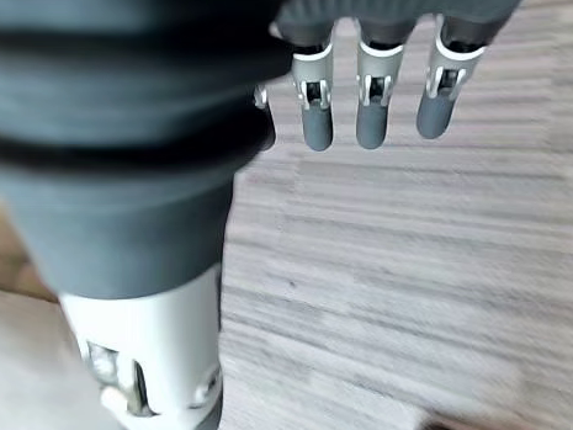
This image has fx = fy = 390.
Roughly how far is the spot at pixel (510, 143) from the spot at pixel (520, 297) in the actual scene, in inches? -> Somewhere around 10.3 in.
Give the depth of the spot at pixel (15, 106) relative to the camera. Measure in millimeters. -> It's roughly 49 mm from the lens.
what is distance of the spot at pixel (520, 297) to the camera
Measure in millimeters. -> Around 571 mm.
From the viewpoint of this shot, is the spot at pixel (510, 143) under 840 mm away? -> yes
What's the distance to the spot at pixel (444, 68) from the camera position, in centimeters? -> That's 13.5 cm.
